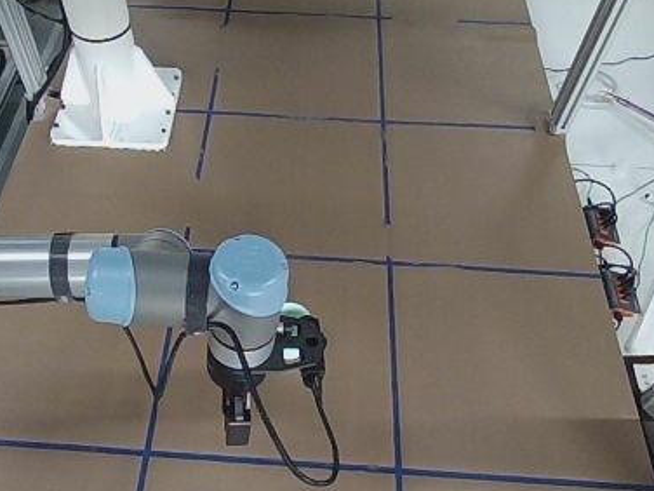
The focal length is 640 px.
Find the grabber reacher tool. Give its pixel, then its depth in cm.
(651, 114), 164.2 cm
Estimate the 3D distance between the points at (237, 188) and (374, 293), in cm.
37.3
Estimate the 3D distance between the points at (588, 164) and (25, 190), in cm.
129.4
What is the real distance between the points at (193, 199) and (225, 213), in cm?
7.9
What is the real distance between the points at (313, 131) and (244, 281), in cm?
92.9
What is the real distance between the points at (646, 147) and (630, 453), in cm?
87.7
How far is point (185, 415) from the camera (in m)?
1.062
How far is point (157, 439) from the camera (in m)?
1.036
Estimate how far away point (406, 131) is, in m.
1.452
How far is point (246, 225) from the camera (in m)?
1.299
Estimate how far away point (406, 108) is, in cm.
150.1
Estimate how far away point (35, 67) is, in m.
1.395
